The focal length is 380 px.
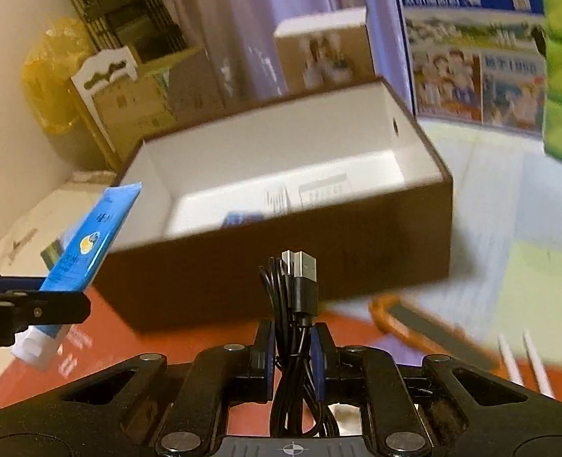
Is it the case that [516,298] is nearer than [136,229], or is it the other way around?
[516,298]

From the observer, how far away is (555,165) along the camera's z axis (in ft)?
1.336

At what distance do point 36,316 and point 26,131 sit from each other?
1644 millimetres

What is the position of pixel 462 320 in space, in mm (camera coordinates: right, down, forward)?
(158, 80, 301)

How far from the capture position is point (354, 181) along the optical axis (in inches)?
19.27

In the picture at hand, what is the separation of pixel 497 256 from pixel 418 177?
0.116 m

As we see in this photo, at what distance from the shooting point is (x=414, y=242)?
0.306 meters

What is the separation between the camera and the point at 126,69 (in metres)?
1.440

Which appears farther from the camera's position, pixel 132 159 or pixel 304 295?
pixel 132 159

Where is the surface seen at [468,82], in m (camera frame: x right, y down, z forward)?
(0.269, -0.214, 0.479)

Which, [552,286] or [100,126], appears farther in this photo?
[100,126]

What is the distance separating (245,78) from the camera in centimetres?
182.6

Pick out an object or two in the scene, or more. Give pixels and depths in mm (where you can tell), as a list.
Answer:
- coiled black USB cable (298,295)
- brown box (344,259): 317 mm
- tube (89,249): 225 mm

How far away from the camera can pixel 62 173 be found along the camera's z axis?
5.192ft

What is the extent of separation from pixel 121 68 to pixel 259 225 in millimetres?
1477

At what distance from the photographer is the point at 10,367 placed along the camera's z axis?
0.396 m

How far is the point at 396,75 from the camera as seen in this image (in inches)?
56.34

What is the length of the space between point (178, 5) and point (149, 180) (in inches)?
64.60
